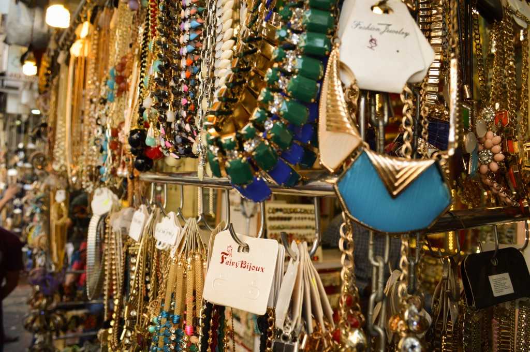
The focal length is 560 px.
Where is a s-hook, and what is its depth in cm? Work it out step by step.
Location: (231, 226)
Edge pixels: (224, 190), (249, 249)
Size in pixels = √((249 - 224)² + (249 - 190)²) = 64 px
True size ≈ 5.1 cm
Distance from the camera = focal length · true size / size in pixels = 560 · 5.1 / 64 = 44.6 cm
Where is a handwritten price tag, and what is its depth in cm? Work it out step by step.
Location: (138, 223)
Edge pixels: (133, 239), (144, 205)
Size in pixels = √((144 - 133)² + (239 - 205)²) = 36 px
True size ≈ 4.0 cm
Distance from the camera = focal length · true size / size in pixels = 560 · 4.0 / 36 = 62.2 cm
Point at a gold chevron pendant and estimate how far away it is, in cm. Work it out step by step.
Location: (335, 119)
Edge pixels: (333, 48), (336, 170)
Size in pixels = √((336 - 333)² + (170 - 48)²) = 122 px
True size ≈ 7.4 cm
Distance from the camera = focal length · true size / size in pixels = 560 · 7.4 / 122 = 34.0 cm
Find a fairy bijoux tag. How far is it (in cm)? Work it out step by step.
Location: (241, 272)
Edge pixels: (230, 306), (252, 237)
Size in pixels = √((252 - 230)² + (306 - 237)²) = 72 px
True size ≈ 5.6 cm
Distance from the camera = focal length · true size / size in pixels = 560 · 5.6 / 72 = 43.6 cm
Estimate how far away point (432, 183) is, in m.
0.327
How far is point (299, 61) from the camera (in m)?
0.361
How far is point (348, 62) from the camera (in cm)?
34.3
